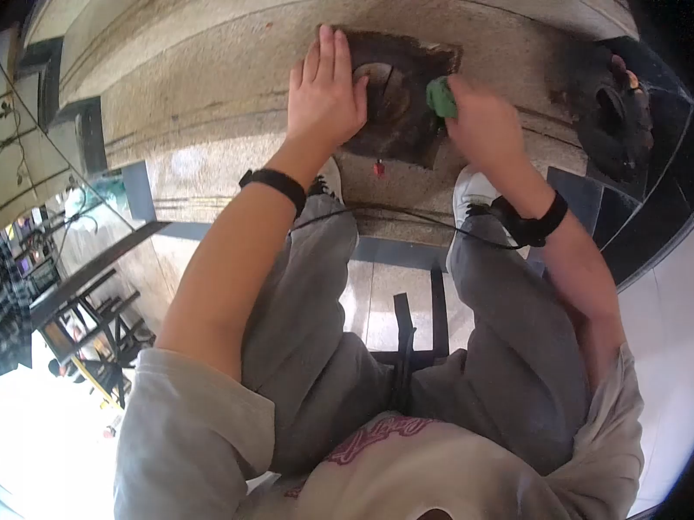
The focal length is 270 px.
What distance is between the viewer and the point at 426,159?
35.0 centimetres

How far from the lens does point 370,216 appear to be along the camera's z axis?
626 mm

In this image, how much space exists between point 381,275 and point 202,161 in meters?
0.711

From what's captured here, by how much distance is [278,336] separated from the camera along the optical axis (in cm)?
23.4

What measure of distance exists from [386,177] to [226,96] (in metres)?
0.387

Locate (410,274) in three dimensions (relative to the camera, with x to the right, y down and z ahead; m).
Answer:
(0.224, 0.051, 0.922)

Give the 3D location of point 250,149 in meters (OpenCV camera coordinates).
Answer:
(-0.249, -0.294, 0.628)

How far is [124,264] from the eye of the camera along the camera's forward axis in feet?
4.733

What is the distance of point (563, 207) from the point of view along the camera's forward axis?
0.222 meters

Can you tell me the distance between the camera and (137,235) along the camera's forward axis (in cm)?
81.8

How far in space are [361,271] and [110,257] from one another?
1.010m

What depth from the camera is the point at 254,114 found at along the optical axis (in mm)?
415

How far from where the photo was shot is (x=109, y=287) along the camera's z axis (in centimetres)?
165.8

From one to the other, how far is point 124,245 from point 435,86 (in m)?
1.139

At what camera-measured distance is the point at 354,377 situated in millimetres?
284

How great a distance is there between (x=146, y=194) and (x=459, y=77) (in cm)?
103.0

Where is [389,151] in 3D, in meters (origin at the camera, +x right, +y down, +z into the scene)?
(0.063, -0.155, 0.356)
